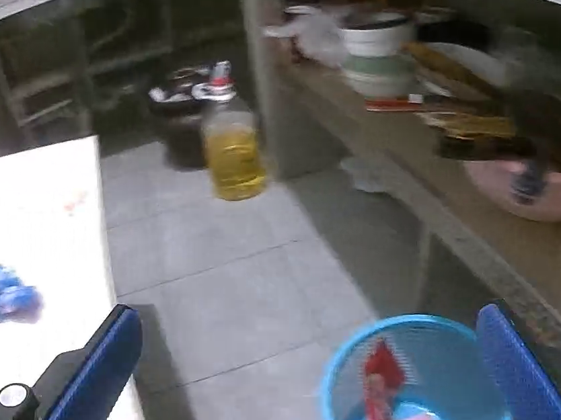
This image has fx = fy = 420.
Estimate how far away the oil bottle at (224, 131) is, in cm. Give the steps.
Actual size ≈ 15.2 cm
Endpoints: (202, 136), (254, 125)
Apparent size = √((254 − 202)² + (136 − 125)²) = 53 px
Depth = focal length × actual size ÷ apparent size = 420 × 15.2 ÷ 53 = 120.5 cm
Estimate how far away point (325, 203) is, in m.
1.18
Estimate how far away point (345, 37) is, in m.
0.78
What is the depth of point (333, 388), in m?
0.52
